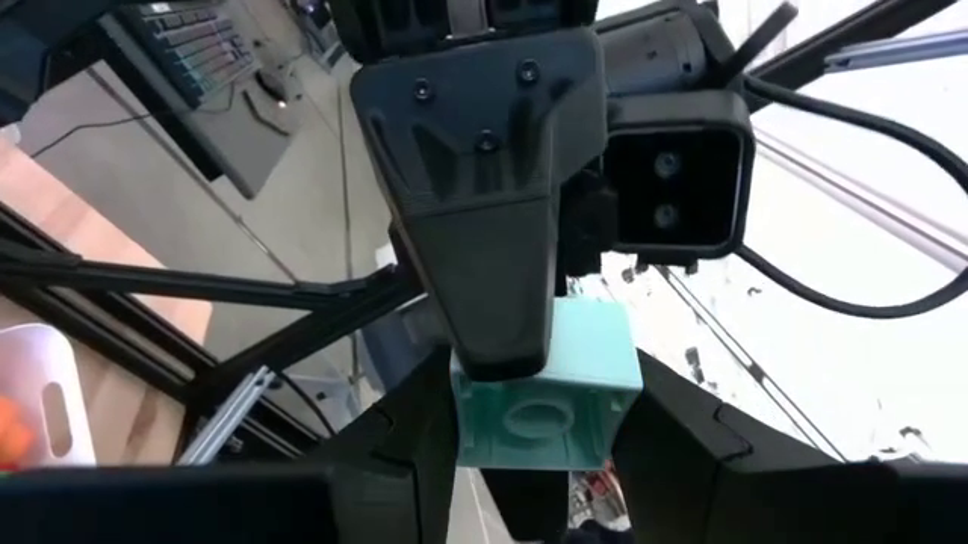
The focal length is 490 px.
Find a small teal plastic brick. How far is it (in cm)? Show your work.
Location: (542, 402)
Edge pixels: (453, 392), (642, 378)
Size in the image = √((642 - 453)² + (392 - 378)²) = 190 px
Real size ≈ 3.2 cm
Distance = focal length · real size / size in the image = 490 · 3.2 / 190 = 8.3 cm
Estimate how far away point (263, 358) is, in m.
0.562
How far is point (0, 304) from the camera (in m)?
0.428
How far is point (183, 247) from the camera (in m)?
2.122
